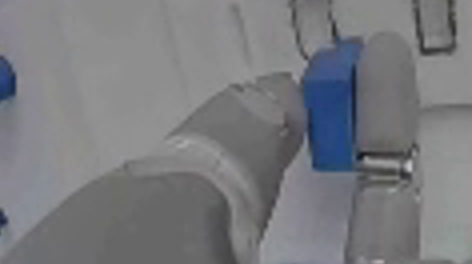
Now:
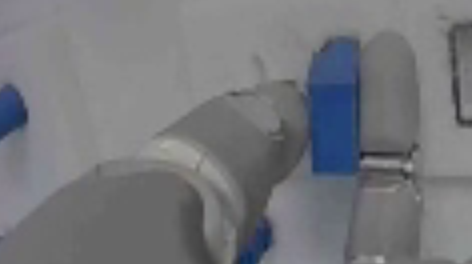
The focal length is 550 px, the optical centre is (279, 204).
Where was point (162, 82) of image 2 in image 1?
[146, 41]
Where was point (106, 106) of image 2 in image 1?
[92, 70]
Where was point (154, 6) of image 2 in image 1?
out of view
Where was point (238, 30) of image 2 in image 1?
out of view
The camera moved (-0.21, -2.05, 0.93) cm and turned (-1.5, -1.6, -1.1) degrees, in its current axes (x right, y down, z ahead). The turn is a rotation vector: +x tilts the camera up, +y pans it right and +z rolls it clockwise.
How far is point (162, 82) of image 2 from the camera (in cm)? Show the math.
Same point in image 1: (146, 41)
Lens distortion: too large to triangulate
Depth by eye ~ 18.9 cm
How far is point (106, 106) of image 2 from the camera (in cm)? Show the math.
Same point in image 1: (92, 70)
Lens distortion: too large to triangulate
Depth by eye ~ 20.7 cm
